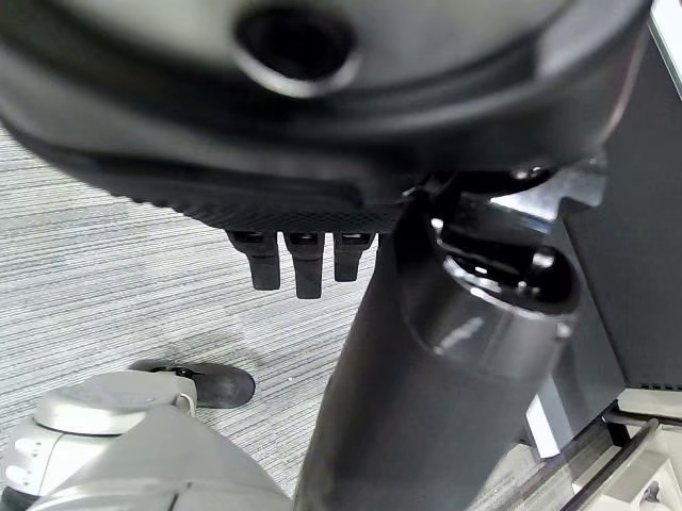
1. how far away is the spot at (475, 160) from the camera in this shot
Approx. 0.060 m
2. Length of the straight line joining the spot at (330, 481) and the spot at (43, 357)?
Approx. 0.618 m
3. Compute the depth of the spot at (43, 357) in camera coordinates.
Approx. 0.487 m
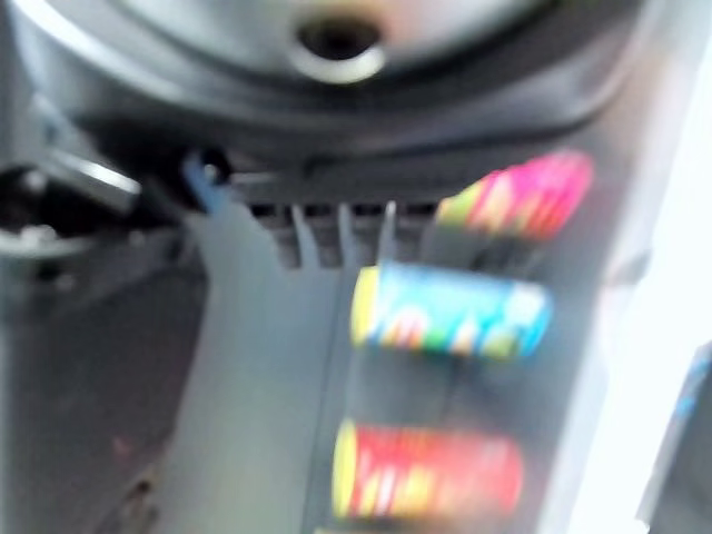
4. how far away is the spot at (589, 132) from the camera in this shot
Approx. 0.333 m
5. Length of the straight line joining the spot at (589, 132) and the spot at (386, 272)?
Approx. 0.243 m
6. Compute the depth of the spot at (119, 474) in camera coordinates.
Approx. 0.087 m
